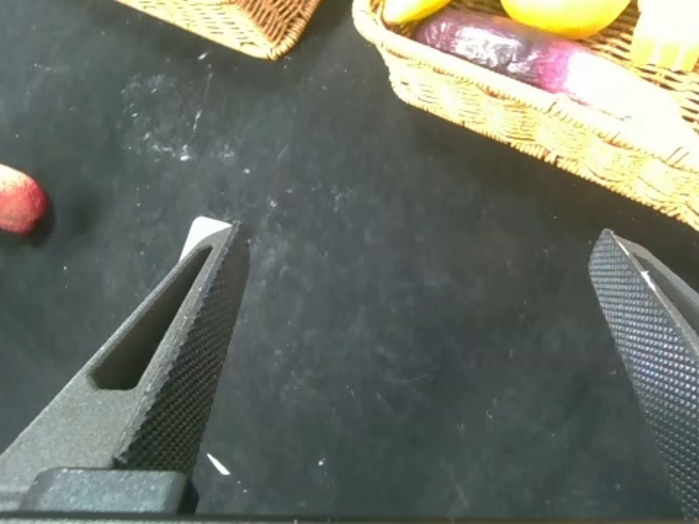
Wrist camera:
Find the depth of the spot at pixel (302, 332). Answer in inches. About 12.3 in from the camera.
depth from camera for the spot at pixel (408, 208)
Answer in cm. The spot at pixel (408, 208) sits about 30.0 cm away.
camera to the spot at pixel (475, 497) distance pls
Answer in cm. I'd say 24.4 cm.
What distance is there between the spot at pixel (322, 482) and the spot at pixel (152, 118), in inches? About 12.9 in, straight-line.
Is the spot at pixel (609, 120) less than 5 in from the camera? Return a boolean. false
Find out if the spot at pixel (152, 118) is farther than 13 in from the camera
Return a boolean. true
